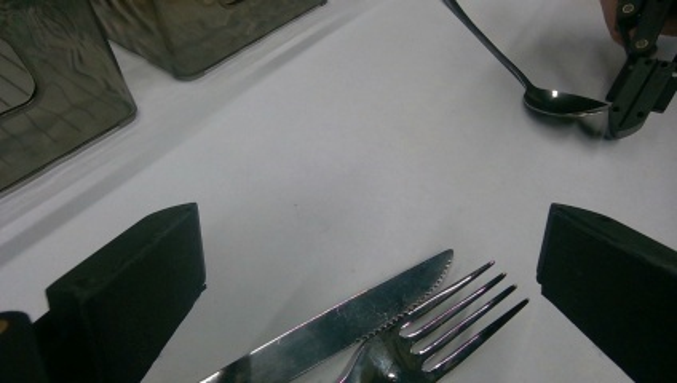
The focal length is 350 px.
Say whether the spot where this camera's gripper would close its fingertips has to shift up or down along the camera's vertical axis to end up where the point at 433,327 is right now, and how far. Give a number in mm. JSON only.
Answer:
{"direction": "down", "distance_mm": 43}

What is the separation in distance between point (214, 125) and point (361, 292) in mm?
116

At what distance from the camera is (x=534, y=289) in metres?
0.14

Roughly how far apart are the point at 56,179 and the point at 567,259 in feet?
0.64

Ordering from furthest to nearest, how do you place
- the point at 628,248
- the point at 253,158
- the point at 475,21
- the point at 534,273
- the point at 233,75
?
the point at 475,21
the point at 233,75
the point at 253,158
the point at 534,273
the point at 628,248

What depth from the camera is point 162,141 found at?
0.566ft

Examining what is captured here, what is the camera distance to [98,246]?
136 millimetres

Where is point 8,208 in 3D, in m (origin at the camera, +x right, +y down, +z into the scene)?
(-0.137, 0.007, 0.143)

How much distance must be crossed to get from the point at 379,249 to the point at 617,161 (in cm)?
15.5

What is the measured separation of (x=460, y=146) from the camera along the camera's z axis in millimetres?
191

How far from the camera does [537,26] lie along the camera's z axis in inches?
11.39

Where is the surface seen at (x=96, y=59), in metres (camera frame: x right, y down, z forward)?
(-0.106, -0.058, 0.151)

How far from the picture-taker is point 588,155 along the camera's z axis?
0.20 metres

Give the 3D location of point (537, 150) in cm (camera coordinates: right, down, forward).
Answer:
(11.2, -2.3, 19.4)

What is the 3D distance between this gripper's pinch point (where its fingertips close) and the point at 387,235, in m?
0.04

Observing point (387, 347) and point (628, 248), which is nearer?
point (628, 248)

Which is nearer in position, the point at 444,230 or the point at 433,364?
the point at 433,364

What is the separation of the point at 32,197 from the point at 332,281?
13.3 cm

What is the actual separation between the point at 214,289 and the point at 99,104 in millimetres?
106

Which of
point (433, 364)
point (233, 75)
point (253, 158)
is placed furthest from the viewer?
point (233, 75)

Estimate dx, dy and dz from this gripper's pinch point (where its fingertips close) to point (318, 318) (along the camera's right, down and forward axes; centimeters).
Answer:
(-1.7, 3.9, 1.2)

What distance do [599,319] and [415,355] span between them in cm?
6.5

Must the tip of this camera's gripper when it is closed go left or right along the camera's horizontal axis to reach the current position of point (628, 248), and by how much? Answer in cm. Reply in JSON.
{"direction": "right", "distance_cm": 4.4}

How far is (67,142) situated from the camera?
157 mm

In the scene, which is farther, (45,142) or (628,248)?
(45,142)

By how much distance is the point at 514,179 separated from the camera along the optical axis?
179 mm

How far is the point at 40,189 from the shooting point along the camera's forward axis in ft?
0.49
